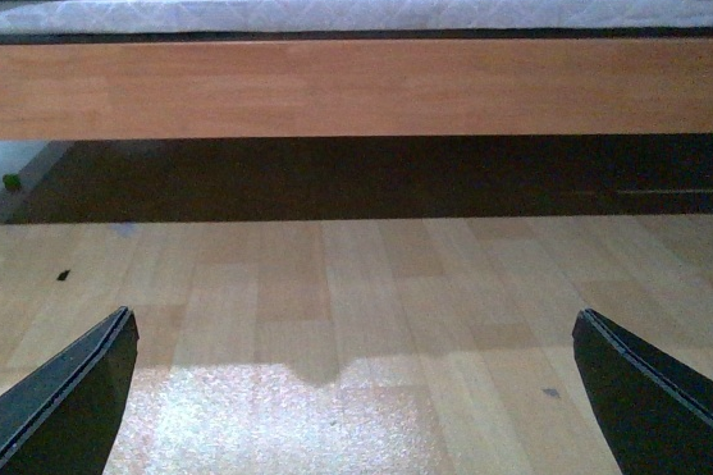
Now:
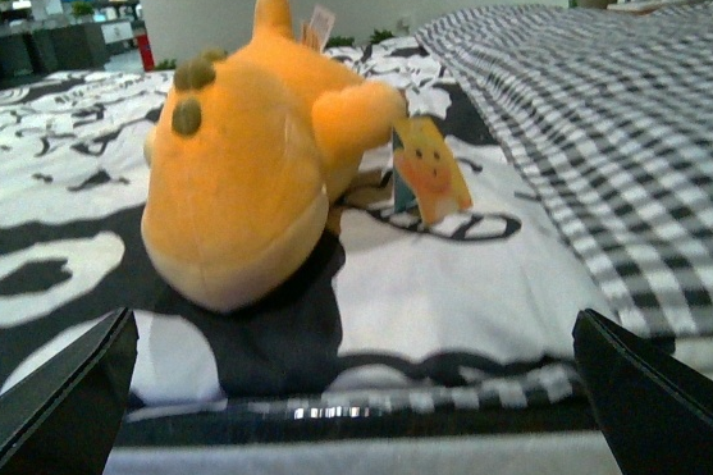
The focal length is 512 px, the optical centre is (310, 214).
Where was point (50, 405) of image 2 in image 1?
on the gripper
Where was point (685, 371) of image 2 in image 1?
on the gripper
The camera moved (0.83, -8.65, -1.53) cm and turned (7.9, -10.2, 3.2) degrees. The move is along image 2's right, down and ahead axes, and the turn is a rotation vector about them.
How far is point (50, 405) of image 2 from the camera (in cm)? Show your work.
Same point in image 1: it moves with the camera, so can't triangulate
Depth: about 7.4 cm
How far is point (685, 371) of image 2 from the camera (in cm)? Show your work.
Same point in image 1: it moves with the camera, so can't triangulate
Depth: about 8.0 cm
